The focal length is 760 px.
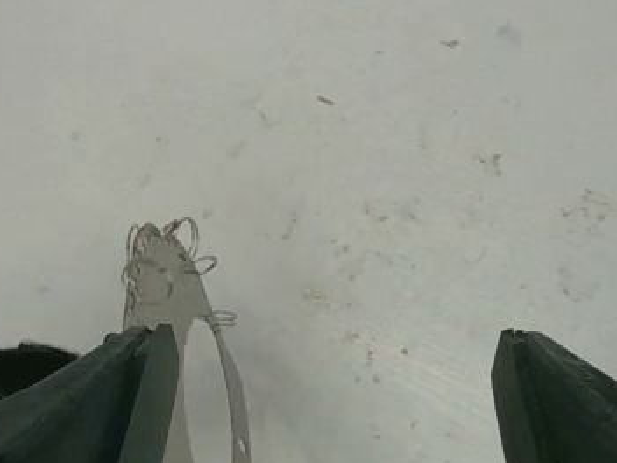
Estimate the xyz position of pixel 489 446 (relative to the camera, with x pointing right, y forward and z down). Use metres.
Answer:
(0.097, 0.400, 0.115)

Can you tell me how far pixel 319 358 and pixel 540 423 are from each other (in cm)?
33.7

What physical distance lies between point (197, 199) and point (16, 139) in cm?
17.3

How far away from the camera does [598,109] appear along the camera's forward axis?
45.8 cm

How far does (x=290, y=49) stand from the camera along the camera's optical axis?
1.802ft

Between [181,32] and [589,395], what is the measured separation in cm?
53.4

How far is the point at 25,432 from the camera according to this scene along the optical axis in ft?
0.30

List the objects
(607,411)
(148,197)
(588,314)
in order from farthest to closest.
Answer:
1. (148,197)
2. (588,314)
3. (607,411)

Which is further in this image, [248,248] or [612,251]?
[248,248]

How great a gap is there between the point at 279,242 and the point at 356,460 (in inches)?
5.73

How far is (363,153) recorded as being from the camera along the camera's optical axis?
1.629 ft

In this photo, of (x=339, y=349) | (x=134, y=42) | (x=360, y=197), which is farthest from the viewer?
(x=134, y=42)

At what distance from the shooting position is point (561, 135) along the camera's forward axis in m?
0.46

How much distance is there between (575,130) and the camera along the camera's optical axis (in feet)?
1.50

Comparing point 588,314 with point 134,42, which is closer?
point 588,314

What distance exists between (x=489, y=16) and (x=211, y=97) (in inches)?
7.98

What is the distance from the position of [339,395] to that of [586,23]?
28.4cm

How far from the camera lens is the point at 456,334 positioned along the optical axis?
43.0 centimetres

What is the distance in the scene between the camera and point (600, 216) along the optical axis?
43.1 centimetres

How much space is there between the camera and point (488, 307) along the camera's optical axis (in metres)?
0.43

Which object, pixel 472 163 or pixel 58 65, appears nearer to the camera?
pixel 472 163

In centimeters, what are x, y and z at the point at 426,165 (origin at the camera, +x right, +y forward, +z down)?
(7.5, 47.8, -4.1)

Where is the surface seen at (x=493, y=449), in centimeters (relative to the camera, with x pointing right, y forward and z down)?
(9.9, 39.8, 11.6)
